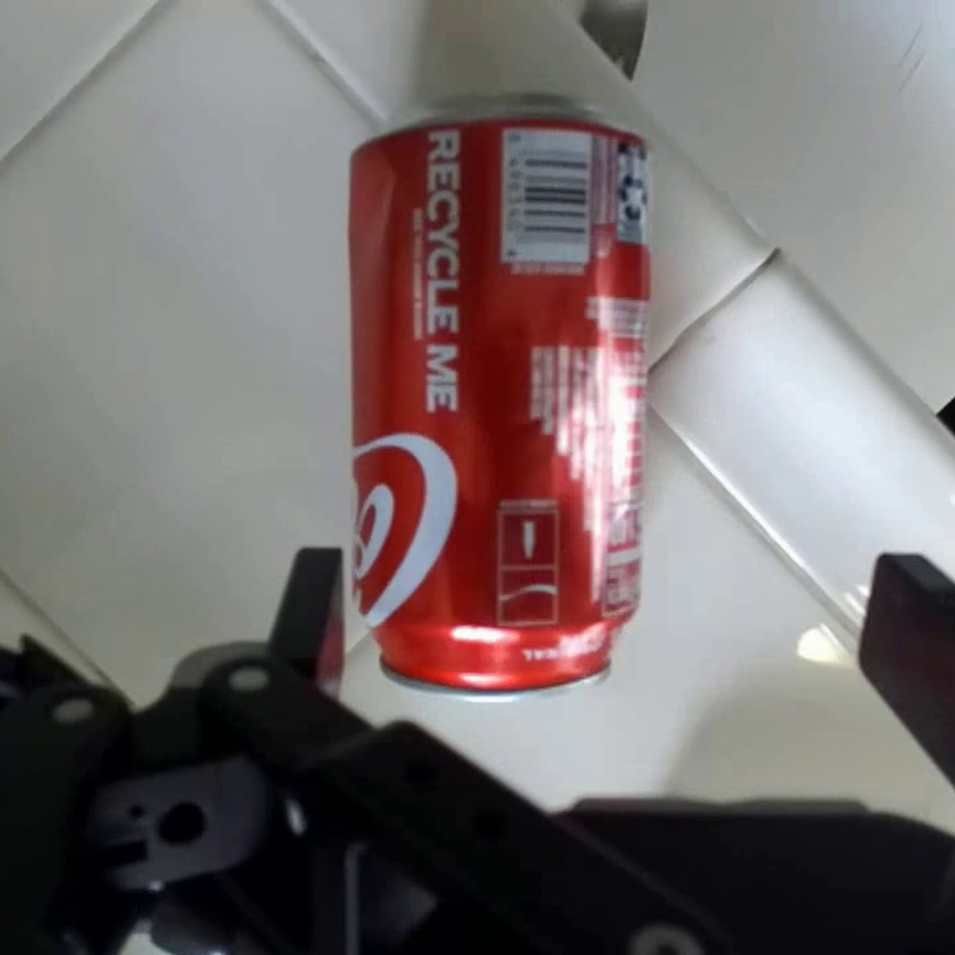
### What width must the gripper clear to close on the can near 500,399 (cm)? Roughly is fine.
6 cm

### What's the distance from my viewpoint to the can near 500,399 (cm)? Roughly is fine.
19 cm

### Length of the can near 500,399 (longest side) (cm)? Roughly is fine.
11 cm

